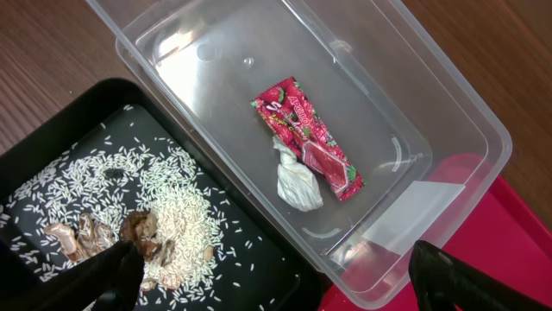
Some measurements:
Input: What would the red snack wrapper measure tip to tip?
A: 9.8 inches
B: 2.9 inches
C: 5.3 inches
D: 1.6 inches
Output: C
Input: How far apart are the black tray at (260, 251) and the red snack wrapper at (306, 139) in real space, point to point?
A: 19.6 inches
B: 2.3 inches
C: 9.6 inches
D: 4.7 inches
Output: D
